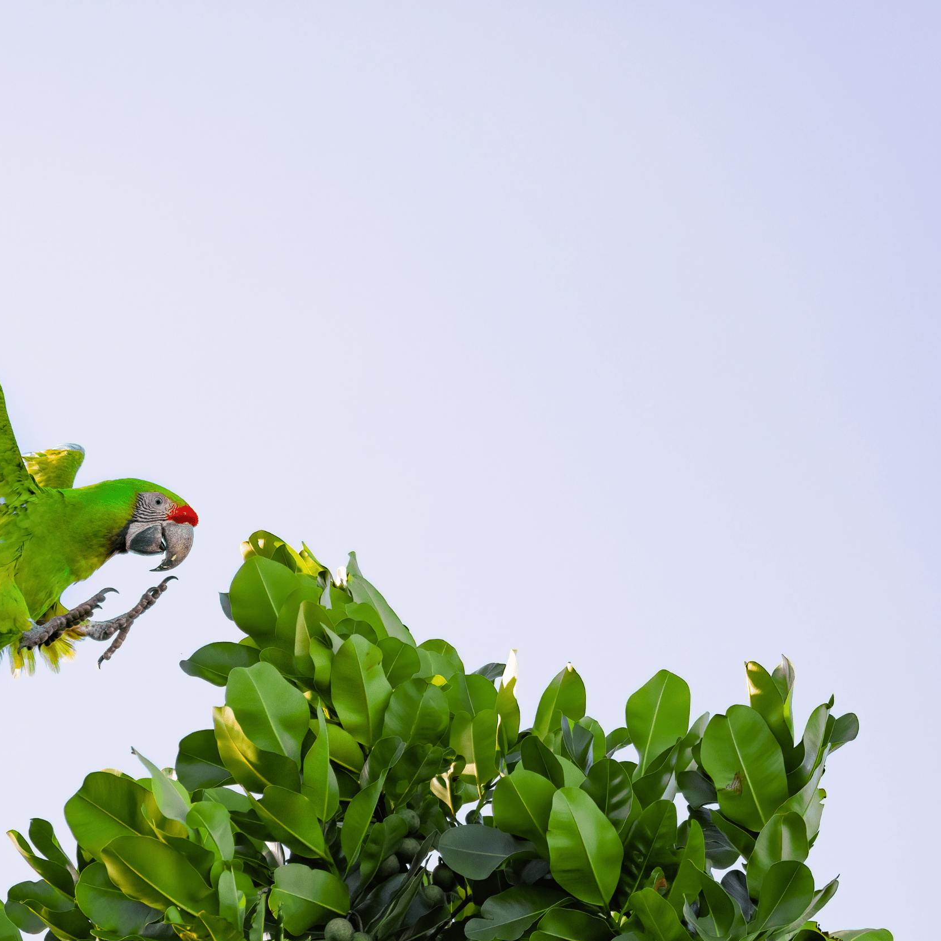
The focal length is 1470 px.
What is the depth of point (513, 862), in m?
1.454
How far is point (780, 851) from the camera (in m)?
1.402
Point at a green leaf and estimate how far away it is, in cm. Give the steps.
Location: (583, 847)
Opposite edges: (567, 788), (599, 903)
Size in pixels = √((599 - 567)² + (903 - 788)²) = 119 px
Real size ≈ 11.2 cm
Depth = focal length × real size / size in pixels = 1470 × 11.2 / 119 = 138.4 cm
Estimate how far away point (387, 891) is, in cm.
143.8
